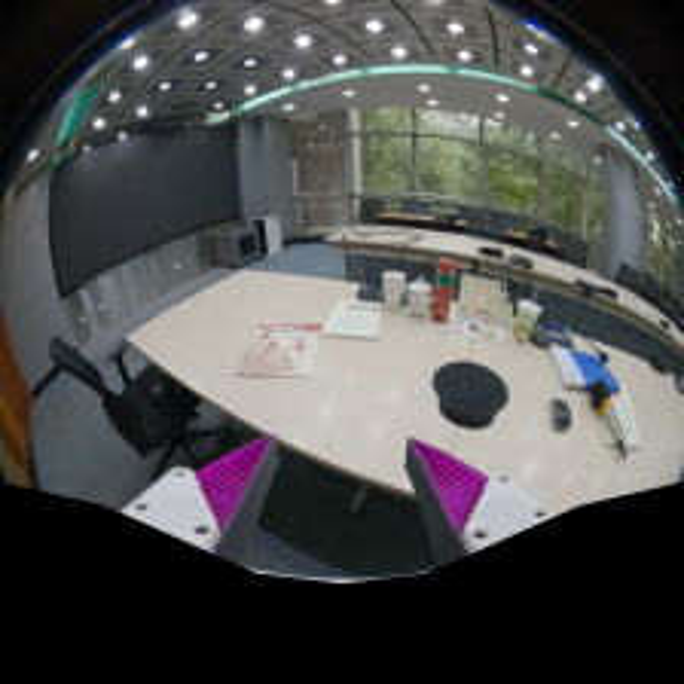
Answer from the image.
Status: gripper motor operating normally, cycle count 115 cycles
Query: Estimate the true distance between the white box at [355, 319] and the round black mouse mat at [468, 392]. Use mm. Just the number.
Result: 462
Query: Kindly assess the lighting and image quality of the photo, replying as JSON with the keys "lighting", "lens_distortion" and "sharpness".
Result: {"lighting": "bright", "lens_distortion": "strong fisheye", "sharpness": "slightly soft"}
Query: I want the depth gap: how far behind the dark mouse at [560, 410] is the white box at [355, 319] in mm? Just the number.
Result: 446
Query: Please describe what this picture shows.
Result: The picture shows a wide-angle view of a meeting room, with an open gripper in front of a light-coloured table bearing papers, cups, a bottle and a black hat-like object.
Query: What's the depth to the large light table at [337, 383] in mm? Just the number.
Result: 661
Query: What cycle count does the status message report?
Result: The status message reports a cycle count of 115 cycles.
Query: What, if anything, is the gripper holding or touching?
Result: Nothing; it is empty.
